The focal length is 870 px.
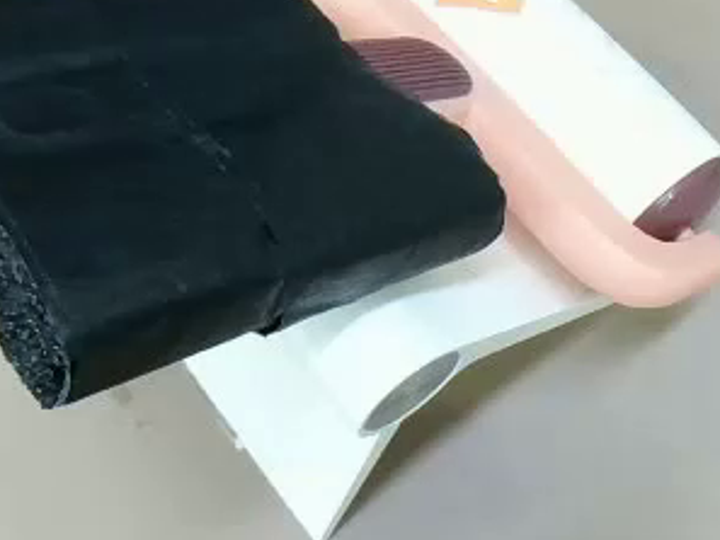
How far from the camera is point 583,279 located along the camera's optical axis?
174 millimetres

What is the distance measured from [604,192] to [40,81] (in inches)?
4.51

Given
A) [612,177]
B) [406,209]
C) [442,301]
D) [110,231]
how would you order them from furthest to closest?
[612,177] > [442,301] > [406,209] > [110,231]

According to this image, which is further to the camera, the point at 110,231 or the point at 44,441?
the point at 44,441

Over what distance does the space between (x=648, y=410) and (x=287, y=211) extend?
141 millimetres

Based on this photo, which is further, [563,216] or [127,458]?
[127,458]

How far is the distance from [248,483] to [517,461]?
79 millimetres

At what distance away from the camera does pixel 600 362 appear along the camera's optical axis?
23.4 cm

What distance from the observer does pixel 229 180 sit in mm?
126

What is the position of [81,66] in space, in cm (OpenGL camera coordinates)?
(-4.3, 3.2, -13.0)

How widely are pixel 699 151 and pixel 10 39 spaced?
0.466ft

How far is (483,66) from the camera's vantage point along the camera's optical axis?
19.4cm

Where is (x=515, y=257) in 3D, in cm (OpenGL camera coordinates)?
(3.1, 0.3, -17.6)

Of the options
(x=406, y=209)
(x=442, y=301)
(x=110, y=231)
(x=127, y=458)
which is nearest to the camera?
(x=110, y=231)

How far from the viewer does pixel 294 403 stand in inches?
8.43

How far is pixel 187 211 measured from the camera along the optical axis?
0.120 m

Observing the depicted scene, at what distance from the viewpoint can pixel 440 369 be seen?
0.543 feet

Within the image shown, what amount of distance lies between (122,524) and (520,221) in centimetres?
15.7

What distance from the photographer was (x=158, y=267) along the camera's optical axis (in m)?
0.112

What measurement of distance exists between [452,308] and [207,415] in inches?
4.79

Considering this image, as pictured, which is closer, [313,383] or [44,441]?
[313,383]

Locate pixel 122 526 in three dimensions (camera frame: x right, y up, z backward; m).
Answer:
(-0.075, -0.076, -0.256)

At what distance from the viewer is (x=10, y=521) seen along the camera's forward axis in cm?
26.7
